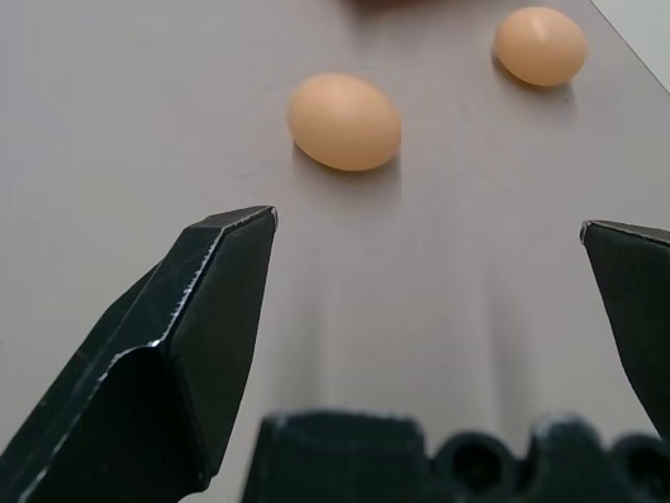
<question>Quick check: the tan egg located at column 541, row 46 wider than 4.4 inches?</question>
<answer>no</answer>
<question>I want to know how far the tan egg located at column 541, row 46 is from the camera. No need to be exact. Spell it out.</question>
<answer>ten inches</answer>
